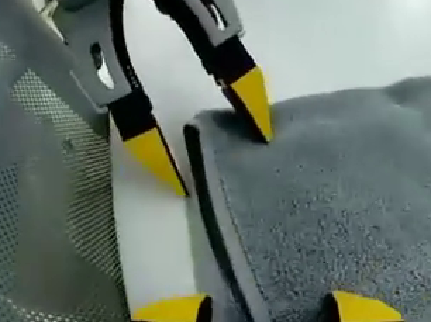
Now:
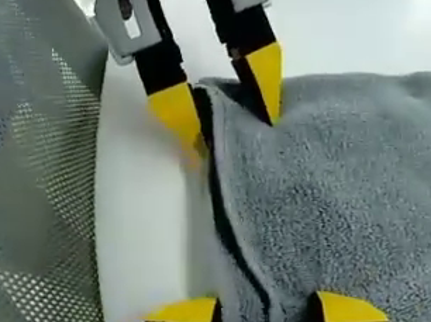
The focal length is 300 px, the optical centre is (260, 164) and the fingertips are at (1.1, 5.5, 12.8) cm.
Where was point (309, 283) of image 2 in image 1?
[317, 282]
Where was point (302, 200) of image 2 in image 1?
[301, 213]
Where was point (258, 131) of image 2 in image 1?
[253, 155]
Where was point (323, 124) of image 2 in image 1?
[316, 141]
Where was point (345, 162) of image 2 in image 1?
[340, 173]
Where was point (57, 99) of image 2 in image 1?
[68, 147]
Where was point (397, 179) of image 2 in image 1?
[391, 182]
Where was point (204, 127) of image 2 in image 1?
[194, 159]
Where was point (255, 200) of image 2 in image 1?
[256, 218]
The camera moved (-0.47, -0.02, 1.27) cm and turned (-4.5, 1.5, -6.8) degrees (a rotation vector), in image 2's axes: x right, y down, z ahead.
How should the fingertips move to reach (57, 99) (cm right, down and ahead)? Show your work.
In image 1: (68, 147)
Lens distortion: too large to triangulate
Estimated depth ~ 15.2 cm
Right of the camera ~ -12.7 cm
Down from the camera ~ -4.1 cm
From the fingertips = (right, down, depth) - fingertips = (-12.7, -4.1, 15.2) - (1.1, 5.5, 12.8) = (-13.8, -9.6, 2.4) cm
Between the fingers? no
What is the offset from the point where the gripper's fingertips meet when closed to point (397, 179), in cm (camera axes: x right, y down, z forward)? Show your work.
In image 1: (391, 182)
Lens distortion: too large to triangulate
Estimated depth ~ 14.9 cm
Right of the camera ~ 7.4 cm
Down from the camera ~ 0.8 cm
From the fingertips = (right, down, depth) - fingertips = (7.4, 0.8, 14.9) - (1.1, 5.5, 12.8) = (6.3, -4.7, 2.1) cm
Between the fingers? no
